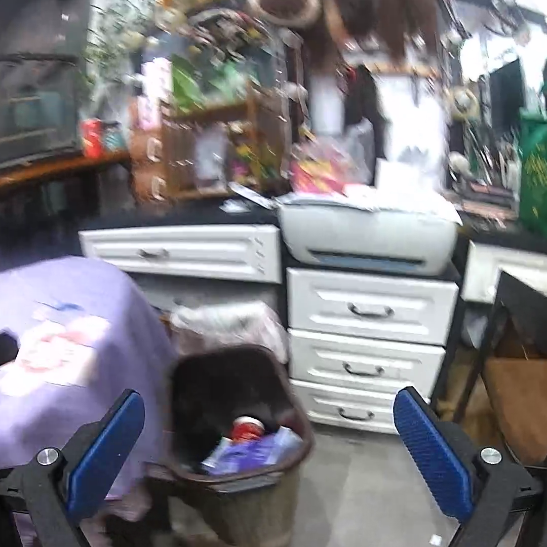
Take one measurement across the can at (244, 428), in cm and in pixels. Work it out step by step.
True size ≈ 7.5 cm
Endpoints: (230, 432), (263, 424)
Apparent size = √((263 − 230)² + (432 − 424)²) = 34 px
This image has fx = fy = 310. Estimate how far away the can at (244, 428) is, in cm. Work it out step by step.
Depth = focal length × true size / apparent size = 310 × 7.5 / 34 = 68.4 cm
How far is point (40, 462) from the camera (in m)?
0.063
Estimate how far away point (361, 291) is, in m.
0.742
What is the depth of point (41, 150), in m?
0.850
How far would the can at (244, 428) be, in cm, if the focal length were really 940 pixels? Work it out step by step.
Depth = focal length × true size / apparent size = 940 × 7.5 / 34 = 207.4 cm
